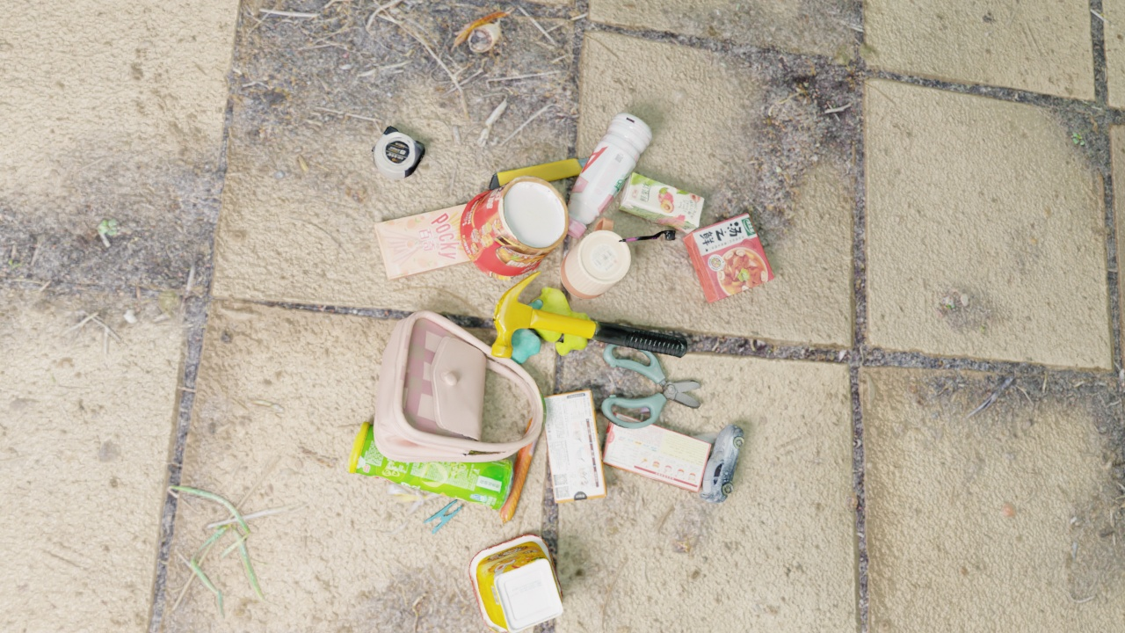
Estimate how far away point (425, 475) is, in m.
1.061
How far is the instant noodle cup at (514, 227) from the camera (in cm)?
114.0
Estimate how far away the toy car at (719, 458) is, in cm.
119.5
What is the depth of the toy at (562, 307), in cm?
118.8
